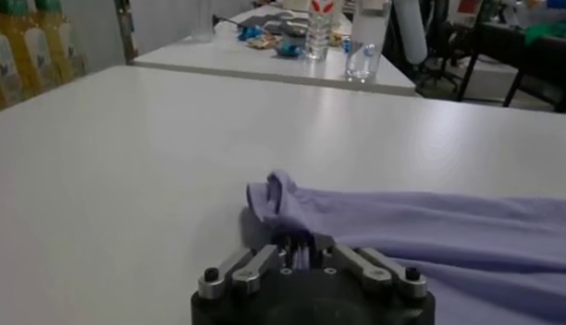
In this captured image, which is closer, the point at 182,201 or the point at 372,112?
the point at 182,201

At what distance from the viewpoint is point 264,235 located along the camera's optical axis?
0.825 feet

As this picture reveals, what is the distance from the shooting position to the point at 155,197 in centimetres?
25.6

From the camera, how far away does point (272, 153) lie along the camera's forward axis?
31.8 centimetres

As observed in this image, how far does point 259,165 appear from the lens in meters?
0.299

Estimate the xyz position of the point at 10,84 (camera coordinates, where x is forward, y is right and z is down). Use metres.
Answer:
(0.516, -0.461, -0.132)

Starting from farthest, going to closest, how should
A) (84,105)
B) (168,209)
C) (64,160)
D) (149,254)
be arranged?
(84,105)
(64,160)
(168,209)
(149,254)

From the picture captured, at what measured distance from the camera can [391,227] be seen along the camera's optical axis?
255 mm

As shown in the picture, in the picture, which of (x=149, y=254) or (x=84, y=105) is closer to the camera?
(x=149, y=254)

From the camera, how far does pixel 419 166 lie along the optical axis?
1.008 feet

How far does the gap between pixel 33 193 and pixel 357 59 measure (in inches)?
21.90

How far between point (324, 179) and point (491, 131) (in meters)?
0.258

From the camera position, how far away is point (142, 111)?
0.399 metres

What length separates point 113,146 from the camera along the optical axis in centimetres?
32.2

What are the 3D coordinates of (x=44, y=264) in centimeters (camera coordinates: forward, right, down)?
(19.6, -15.5, 6.6)

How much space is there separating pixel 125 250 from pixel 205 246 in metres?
0.054

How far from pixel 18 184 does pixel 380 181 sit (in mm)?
323

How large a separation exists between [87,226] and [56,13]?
1.960 feet

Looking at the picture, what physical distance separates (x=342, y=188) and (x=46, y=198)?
0.250m

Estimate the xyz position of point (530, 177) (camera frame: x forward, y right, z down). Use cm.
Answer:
(30.1, 25.1, 1.5)

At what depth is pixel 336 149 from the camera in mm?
329

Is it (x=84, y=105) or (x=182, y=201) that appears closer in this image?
(x=182, y=201)

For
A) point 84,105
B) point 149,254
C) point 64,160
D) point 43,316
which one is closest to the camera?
point 43,316
